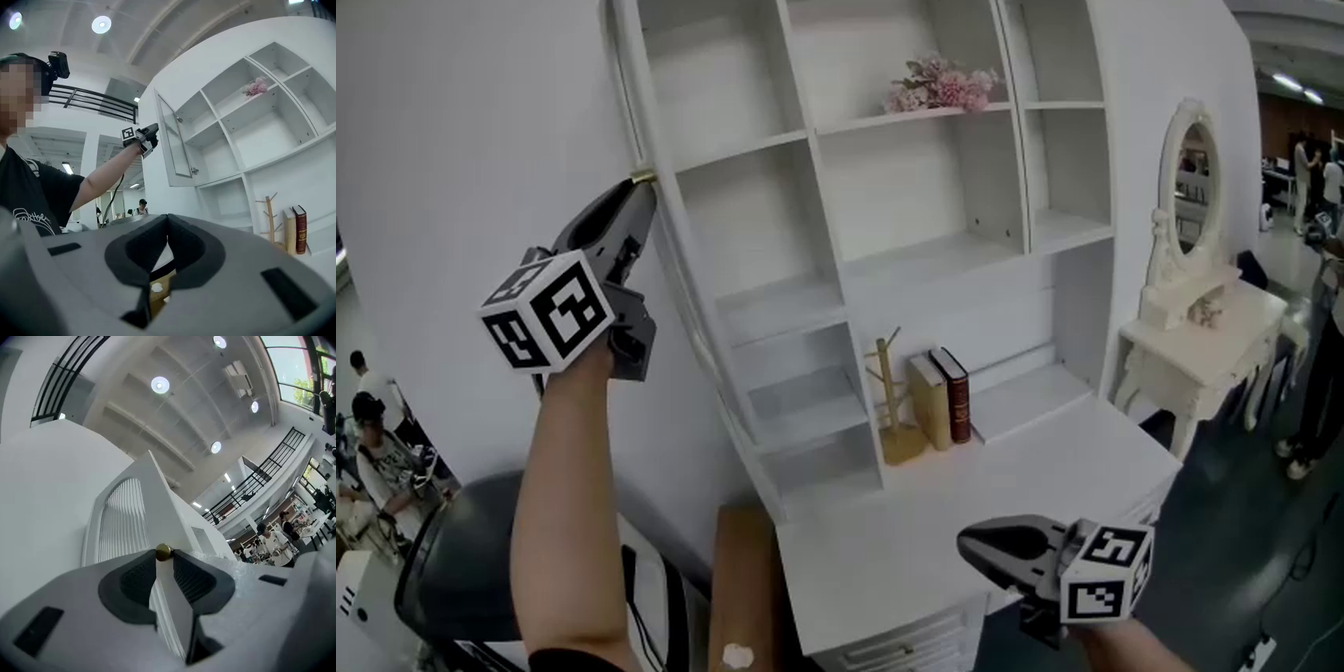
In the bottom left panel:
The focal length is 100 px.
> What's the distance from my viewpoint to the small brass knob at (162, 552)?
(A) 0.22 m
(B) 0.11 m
B
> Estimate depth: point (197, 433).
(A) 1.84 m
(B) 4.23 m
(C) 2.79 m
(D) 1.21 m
B
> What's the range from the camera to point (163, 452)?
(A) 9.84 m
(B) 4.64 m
B
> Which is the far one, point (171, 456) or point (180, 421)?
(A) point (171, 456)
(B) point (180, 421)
A
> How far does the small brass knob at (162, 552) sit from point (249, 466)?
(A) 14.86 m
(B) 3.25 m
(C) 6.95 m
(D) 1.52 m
C
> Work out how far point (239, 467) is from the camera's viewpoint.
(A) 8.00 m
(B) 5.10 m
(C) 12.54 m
B
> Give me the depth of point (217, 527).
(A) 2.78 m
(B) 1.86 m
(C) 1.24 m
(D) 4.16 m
D
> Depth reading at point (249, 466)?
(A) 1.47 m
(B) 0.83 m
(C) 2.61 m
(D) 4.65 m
D
